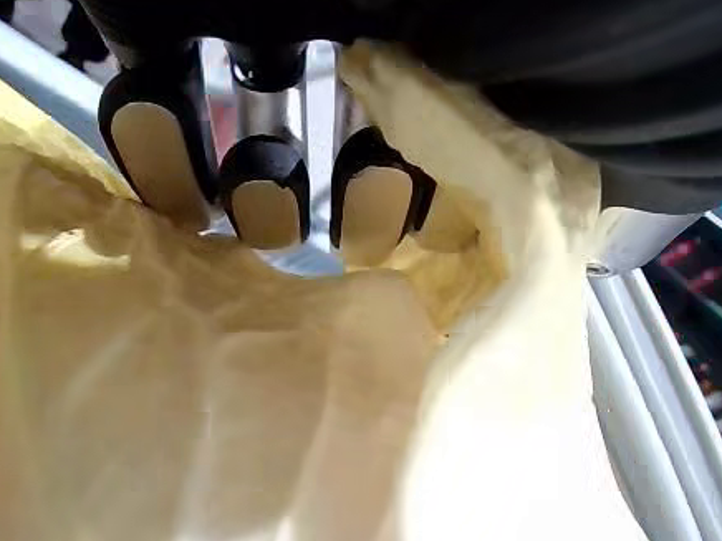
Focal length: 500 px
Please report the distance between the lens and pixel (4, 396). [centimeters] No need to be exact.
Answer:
8 cm
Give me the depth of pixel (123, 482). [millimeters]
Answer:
74 mm
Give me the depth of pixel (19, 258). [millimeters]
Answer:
95 mm
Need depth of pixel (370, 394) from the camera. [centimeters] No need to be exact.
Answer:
9 cm
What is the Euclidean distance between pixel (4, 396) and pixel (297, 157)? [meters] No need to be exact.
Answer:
0.07 m
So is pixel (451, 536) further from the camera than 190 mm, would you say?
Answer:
no
